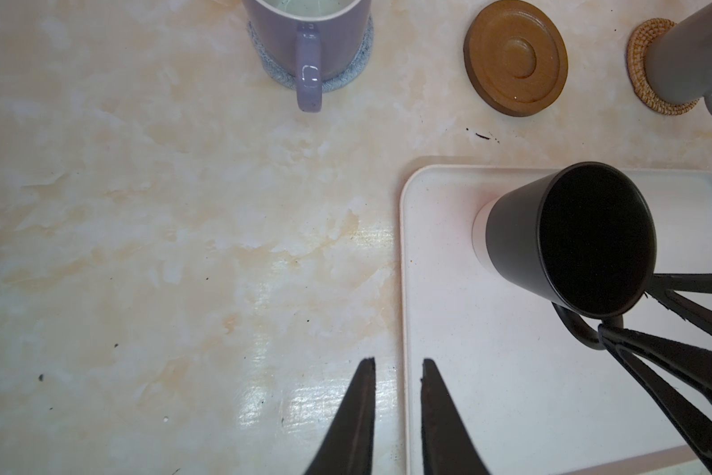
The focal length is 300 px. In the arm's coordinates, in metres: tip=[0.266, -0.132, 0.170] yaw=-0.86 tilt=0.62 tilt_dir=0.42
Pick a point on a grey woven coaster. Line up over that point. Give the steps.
Grey woven coaster: pixel (283, 77)
Where the gripper would land: (355, 291)
Gap right in the picture ~ -0.063 m
Gap up in the picture ~ 0.168 m
Picture right, in the arm's axes = (cos(yaw), sin(yaw)) = (cos(-0.86), sin(-0.86)) = (0.652, -0.758)
Picture up, in the arm's axes = (-sin(yaw), cos(yaw)) = (0.758, 0.652)
Move = gap right * picture right + gap up * picture up = -0.063 * (0.652, -0.758) + 0.168 * (0.758, 0.652) = (0.086, 0.157) m
Target = tip + move = (0.266, -0.132) + (0.086, 0.157) = (0.352, 0.025) m
Distance to move = sqrt(0.086**2 + 0.157**2) = 0.179 m
Lined up to begin with (within 0.02 m)? 0.179 >= 0.02, so no
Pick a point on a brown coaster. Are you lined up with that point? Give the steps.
Brown coaster: pixel (515, 53)
Where the gripper would land: (355, 291)
Gap right in the picture ~ 0.156 m
Gap up in the picture ~ 0.213 m
Picture right, in the arm's axes = (cos(yaw), sin(yaw)) = (cos(-0.86), sin(-0.86)) = (0.652, -0.758)
Picture up, in the arm's axes = (-sin(yaw), cos(yaw)) = (0.758, 0.652)
Move = gap right * picture right + gap up * picture up = 0.156 * (0.652, -0.758) + 0.213 * (0.758, 0.652) = (0.263, 0.021) m
Target = tip + move = (0.266, -0.132) + (0.263, 0.021) = (0.529, -0.111) m
Distance to move = sqrt(0.263**2 + 0.021**2) = 0.264 m
Lined up (within 0.02 m)? 0.264 >= 0.02, so no
